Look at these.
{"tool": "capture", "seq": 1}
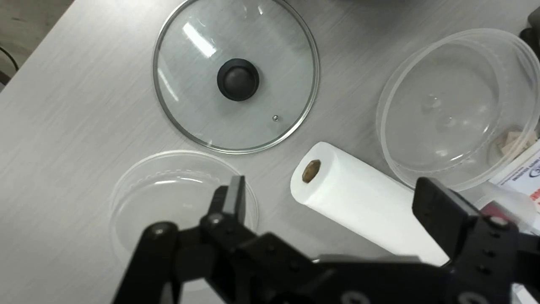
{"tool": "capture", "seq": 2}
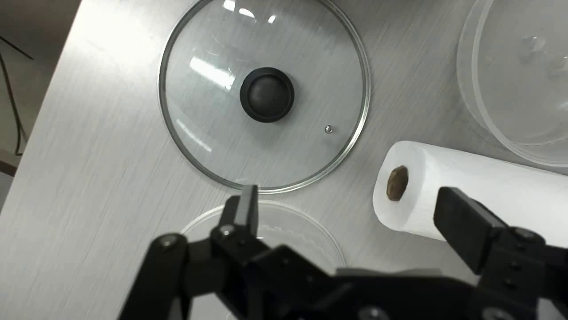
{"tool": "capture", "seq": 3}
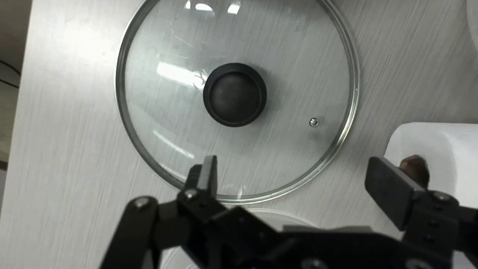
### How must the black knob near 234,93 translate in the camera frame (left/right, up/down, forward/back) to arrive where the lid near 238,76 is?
right by 0.3 cm / up by 1.6 cm / back by 0.1 cm

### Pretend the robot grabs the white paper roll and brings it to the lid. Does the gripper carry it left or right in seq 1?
left

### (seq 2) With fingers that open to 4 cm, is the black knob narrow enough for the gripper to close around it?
no

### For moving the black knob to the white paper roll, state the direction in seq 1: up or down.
down

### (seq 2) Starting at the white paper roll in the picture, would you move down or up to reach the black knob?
up

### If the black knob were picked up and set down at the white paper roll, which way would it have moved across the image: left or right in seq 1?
right

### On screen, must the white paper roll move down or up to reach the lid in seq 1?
up

